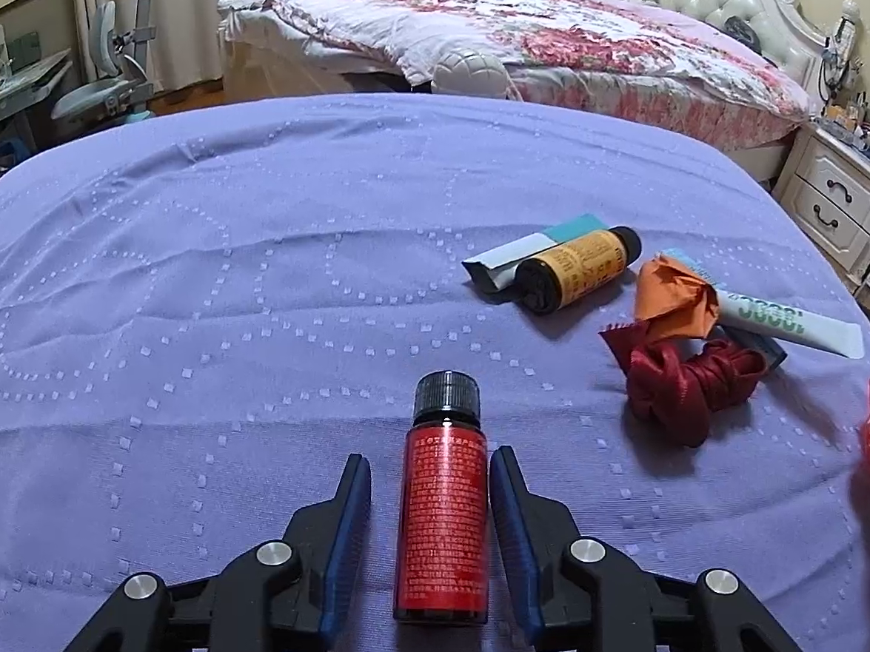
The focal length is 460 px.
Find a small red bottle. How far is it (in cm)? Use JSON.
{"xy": [442, 509], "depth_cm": 10.2}
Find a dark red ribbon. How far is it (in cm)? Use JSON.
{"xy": [690, 380], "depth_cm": 12.8}
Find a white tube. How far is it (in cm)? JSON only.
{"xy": [786, 324], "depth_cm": 14.8}
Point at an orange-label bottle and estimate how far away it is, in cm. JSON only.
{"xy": [575, 269], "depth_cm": 16.8}
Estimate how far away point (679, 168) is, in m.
0.293
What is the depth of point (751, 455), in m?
0.139
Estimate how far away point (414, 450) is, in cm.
11.7
